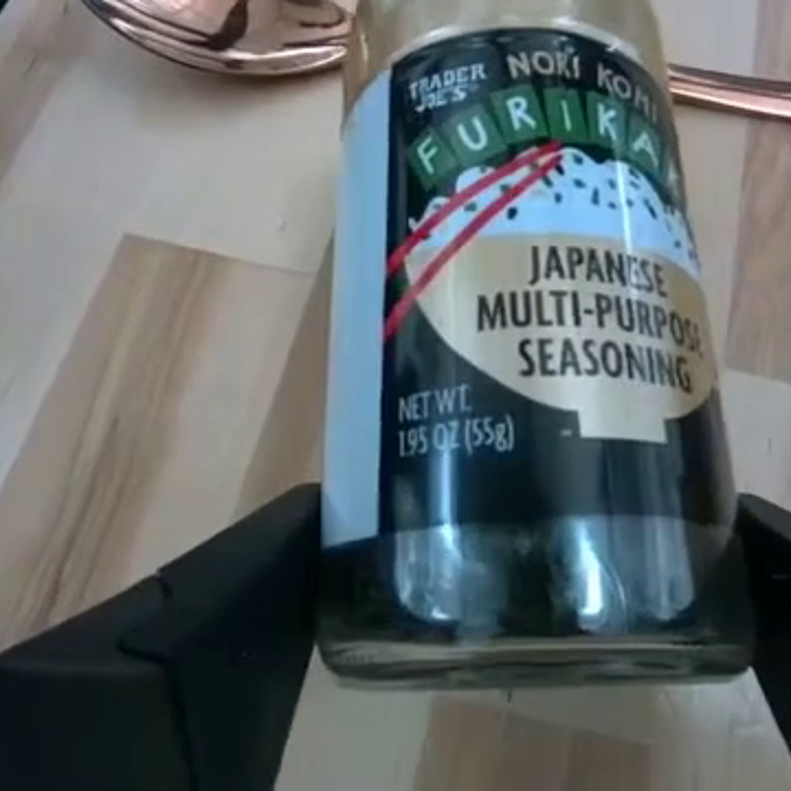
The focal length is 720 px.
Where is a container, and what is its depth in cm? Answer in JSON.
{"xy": [532, 563], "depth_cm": 7.6}
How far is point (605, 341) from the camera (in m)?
0.085
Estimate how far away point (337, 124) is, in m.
0.168
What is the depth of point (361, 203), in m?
0.099
